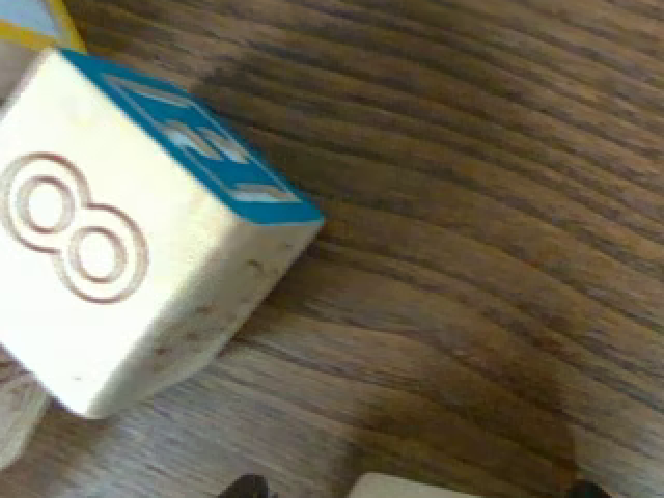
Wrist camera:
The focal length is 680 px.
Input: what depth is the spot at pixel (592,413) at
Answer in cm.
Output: 9.4 cm
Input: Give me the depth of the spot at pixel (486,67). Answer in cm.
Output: 9.6 cm
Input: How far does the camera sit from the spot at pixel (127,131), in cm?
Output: 7.6 cm
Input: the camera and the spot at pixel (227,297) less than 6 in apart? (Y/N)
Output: Y
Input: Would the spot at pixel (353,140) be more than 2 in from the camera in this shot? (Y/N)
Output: Y
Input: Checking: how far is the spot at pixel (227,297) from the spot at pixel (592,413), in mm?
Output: 55 mm
